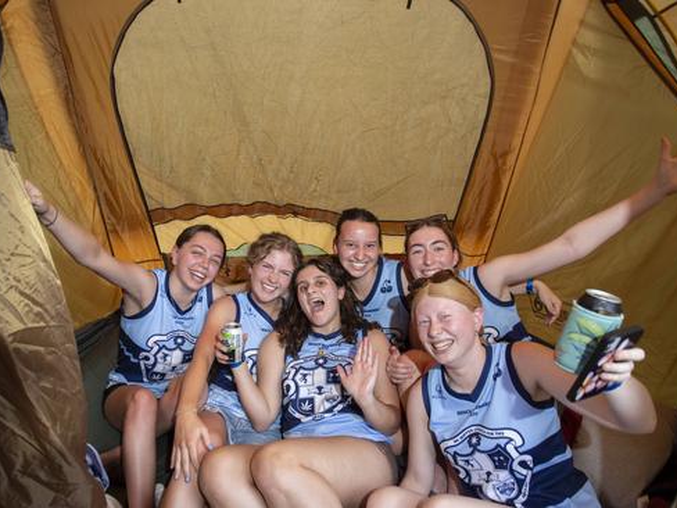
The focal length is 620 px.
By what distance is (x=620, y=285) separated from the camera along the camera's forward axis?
9.03 feet

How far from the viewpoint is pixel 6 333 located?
4.24 ft

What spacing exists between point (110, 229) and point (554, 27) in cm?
230

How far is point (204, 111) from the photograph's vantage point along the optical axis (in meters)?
2.93

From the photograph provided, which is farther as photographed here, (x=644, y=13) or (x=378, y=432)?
(x=644, y=13)

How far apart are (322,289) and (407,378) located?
1.34ft

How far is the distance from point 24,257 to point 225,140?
183cm

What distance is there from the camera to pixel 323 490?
5.68 ft

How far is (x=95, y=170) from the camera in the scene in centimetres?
292

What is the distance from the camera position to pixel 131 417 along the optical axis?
2.06 m

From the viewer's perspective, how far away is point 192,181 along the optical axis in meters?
3.08

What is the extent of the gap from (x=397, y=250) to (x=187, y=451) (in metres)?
1.74

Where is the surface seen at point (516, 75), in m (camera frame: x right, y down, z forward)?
(0.83, -0.84, 2.96)

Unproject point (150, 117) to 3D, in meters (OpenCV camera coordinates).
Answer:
(-0.89, -0.65, 2.89)

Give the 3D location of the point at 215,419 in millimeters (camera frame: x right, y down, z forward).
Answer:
(-424, 571, 2114)

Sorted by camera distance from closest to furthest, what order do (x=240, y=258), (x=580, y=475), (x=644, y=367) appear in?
(x=580, y=475)
(x=644, y=367)
(x=240, y=258)

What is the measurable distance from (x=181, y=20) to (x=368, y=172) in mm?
1142

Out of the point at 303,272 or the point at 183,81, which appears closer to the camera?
the point at 303,272

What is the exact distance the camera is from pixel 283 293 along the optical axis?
235cm

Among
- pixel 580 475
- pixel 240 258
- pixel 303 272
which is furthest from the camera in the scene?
pixel 240 258

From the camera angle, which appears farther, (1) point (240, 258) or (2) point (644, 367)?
(1) point (240, 258)

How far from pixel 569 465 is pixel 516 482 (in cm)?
16

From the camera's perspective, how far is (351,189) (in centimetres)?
319
